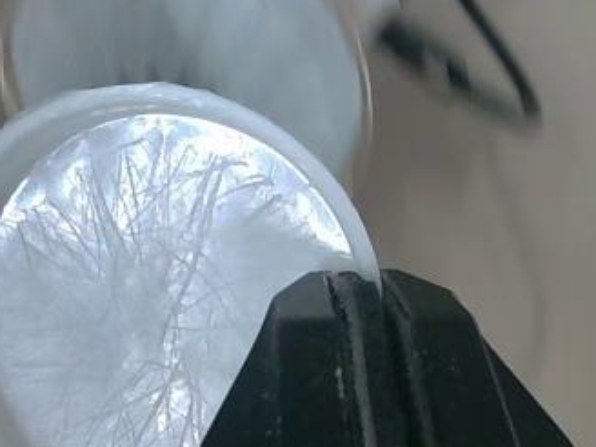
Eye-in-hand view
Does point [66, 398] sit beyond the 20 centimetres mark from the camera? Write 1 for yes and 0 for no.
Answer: 0
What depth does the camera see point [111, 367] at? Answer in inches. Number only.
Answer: 4.2
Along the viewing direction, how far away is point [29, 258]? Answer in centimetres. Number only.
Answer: 10.6
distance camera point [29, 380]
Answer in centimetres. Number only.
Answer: 10.6
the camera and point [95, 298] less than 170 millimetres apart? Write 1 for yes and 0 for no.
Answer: 1
